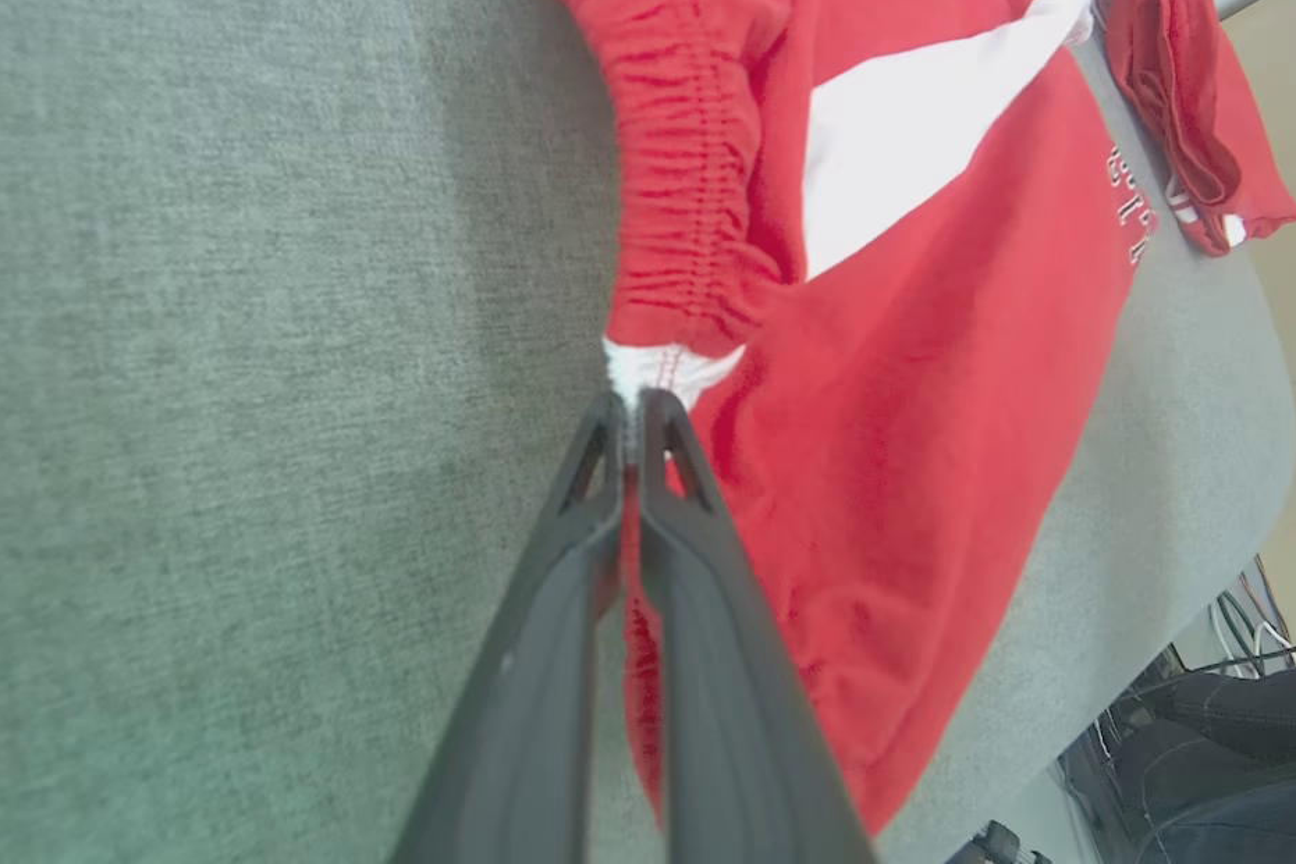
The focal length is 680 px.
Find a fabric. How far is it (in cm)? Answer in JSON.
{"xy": [171, 124], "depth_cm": 10.9}
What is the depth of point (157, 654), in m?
0.096
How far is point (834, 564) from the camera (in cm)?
15.0
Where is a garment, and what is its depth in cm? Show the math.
Position in the image: (1181, 75)
Edge pixels: (1133, 106), (1240, 65)
Span in pixels = √((1240 - 1133)² + (106 - 65)²) = 115 px
Actual span ≈ 5.5 cm
Depth = focal length × actual span / span in pixels = 680 × 5.5 / 115 = 32.5 cm
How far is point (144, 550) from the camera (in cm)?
9.7
